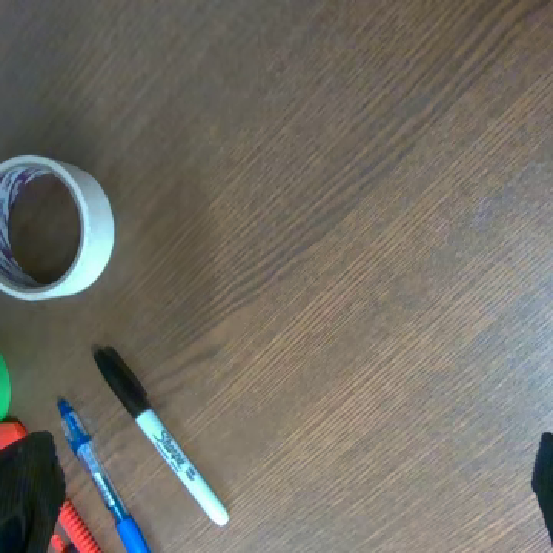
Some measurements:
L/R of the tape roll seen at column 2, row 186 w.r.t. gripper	left
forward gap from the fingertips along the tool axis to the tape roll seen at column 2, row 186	24.6 cm
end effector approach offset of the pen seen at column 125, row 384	19.0 cm
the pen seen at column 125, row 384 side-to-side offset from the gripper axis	11.6 cm to the left
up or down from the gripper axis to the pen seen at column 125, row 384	down
